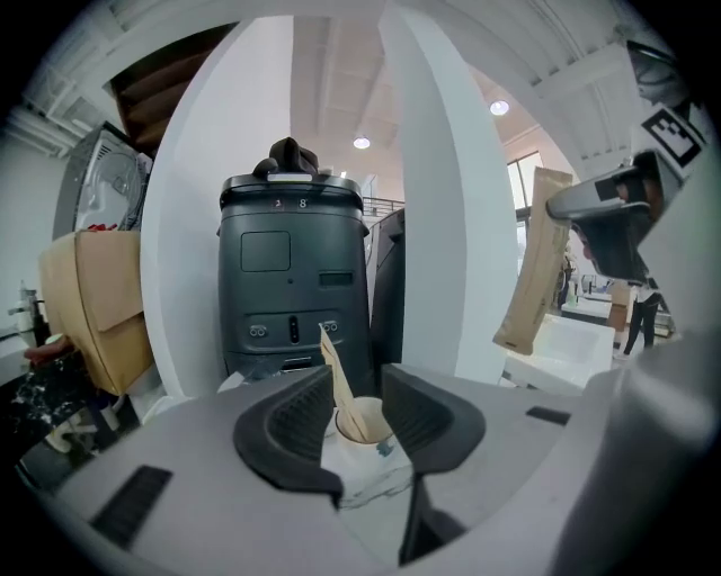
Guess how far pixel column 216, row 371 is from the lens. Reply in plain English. I'd estimate 55.6 cm.
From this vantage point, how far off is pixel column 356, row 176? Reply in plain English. 567.6 cm, roughly.
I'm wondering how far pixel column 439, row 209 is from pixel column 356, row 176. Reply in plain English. Around 664.4 cm, point to point.
